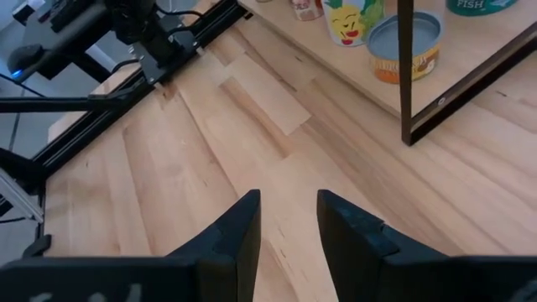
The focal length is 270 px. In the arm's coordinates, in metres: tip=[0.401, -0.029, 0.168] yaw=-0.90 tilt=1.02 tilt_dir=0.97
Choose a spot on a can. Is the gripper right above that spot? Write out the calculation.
Can: at (353, 15)
Where the gripper would land: (363, 275)
Gap right in the image ≈ 0.049 m (measured parallel to the ground, though from here the point appears left of the landing spot)
Gap up in the image ≈ 0.229 m
Image right, in the arm's axes = (cos(yaw), sin(yaw)) = (cos(-0.90), sin(-0.90)) = (0.622, -0.783)
Image up, in the arm's axes = (-sin(yaw), cos(yaw)) = (0.783, 0.622)
Move = gap right × image right + gap up × image up = 0.049 × (0.622, -0.783) + 0.229 × (0.783, 0.622) = (0.210, 0.104) m
New position = tip + move = (0.401, -0.029) + (0.210, 0.104) = (0.611, 0.075) m
Distance to move = √(0.210² + 0.104²) = 0.234 m
Lined up (within 0.02 m)? 0.234 ≥ 0.02, so no
